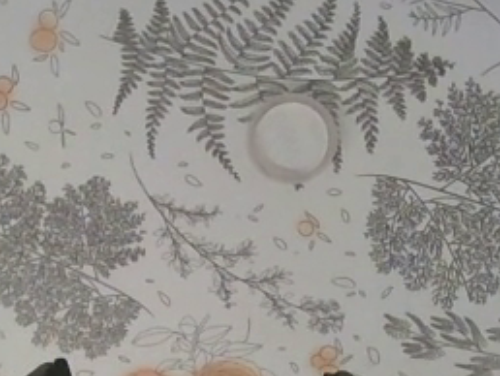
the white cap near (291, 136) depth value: 14 in
